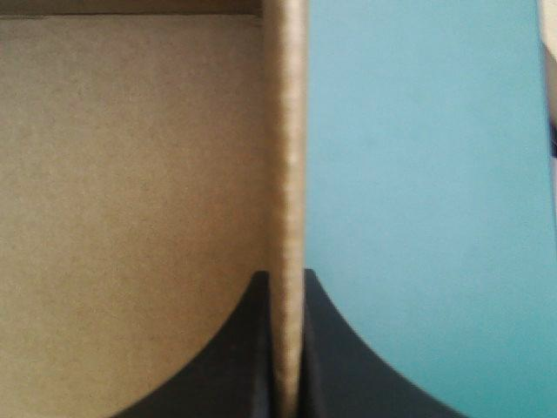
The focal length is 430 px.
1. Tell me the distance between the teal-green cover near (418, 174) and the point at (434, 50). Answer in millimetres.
Looks like 83 mm.
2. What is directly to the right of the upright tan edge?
A flat teal surface
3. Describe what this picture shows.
A blurry close-up shows a tan edge running from top to bottom between a brown cardboard-like surface and a teal one, with dark gripper fingers on either side of the edge at the bottom.
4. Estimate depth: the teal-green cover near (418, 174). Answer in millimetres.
About 272 mm from the camera.
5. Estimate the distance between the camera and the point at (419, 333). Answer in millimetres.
Around 262 mm.
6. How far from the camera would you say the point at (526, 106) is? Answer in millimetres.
Estimated at 283 mm.
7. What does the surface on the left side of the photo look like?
It is a plain, flat brown surface that looks like cardboard.
